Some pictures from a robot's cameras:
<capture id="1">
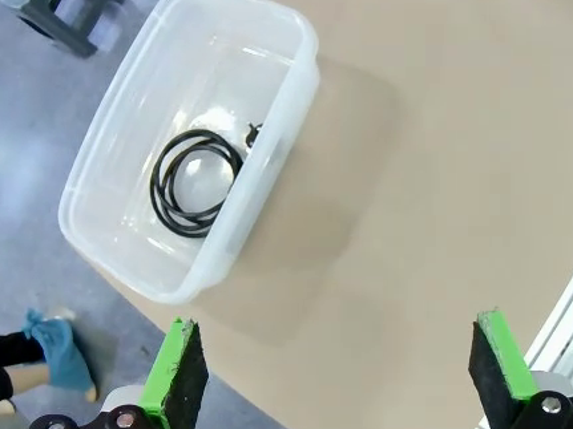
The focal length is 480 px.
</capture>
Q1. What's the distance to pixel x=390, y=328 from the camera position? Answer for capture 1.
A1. 50.9 cm

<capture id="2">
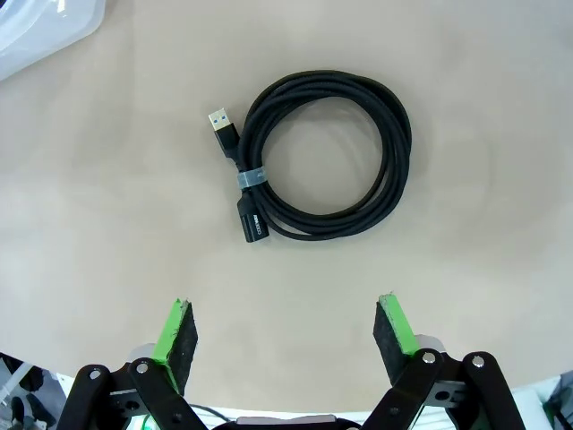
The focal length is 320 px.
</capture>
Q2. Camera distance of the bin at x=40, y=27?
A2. 15.2 cm

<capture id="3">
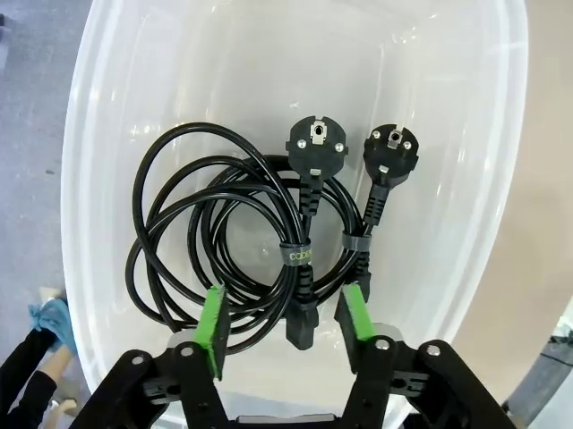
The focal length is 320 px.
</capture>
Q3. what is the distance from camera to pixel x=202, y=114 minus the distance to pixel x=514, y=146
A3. 8.4 cm

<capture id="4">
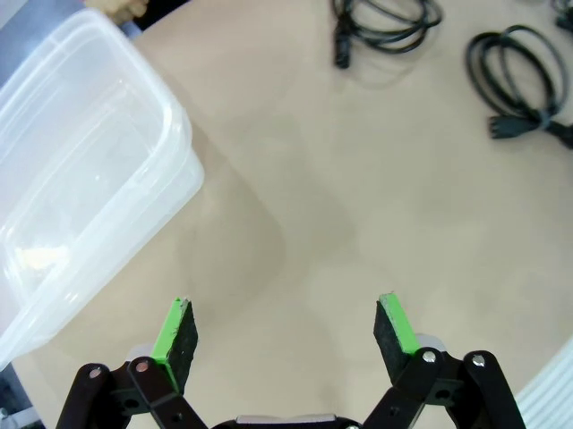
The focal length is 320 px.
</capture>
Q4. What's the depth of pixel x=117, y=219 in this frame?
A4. 19.2 cm

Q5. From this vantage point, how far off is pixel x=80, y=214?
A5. 29.8 cm

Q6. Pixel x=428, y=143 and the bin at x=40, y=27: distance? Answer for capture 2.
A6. 30.4 cm

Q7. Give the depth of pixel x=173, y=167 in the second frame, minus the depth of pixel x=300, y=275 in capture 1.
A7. -31.2 cm

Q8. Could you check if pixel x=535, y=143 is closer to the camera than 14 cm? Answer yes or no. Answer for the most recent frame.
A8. No

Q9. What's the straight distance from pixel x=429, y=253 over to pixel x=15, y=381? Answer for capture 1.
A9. 149.6 cm

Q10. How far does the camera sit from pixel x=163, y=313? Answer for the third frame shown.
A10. 20.1 cm

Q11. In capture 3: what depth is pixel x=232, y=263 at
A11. 24.1 cm

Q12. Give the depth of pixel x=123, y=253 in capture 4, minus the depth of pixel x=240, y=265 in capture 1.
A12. -31.5 cm

